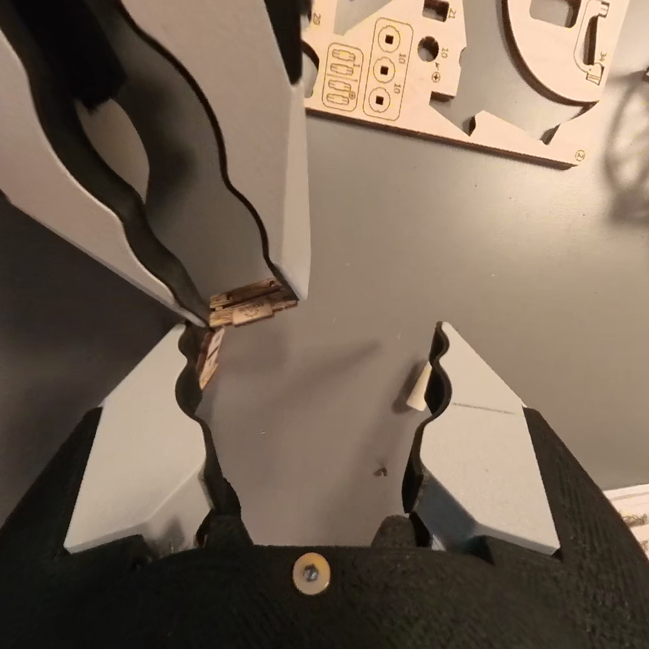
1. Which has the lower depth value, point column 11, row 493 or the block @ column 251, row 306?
block @ column 251, row 306
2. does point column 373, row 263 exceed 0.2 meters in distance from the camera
No.
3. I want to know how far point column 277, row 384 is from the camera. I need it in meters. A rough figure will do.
0.16
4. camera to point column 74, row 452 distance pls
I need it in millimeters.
71
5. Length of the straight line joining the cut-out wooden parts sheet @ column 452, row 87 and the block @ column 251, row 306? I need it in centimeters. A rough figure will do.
13
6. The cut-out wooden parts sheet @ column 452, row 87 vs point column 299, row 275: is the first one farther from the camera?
Yes.
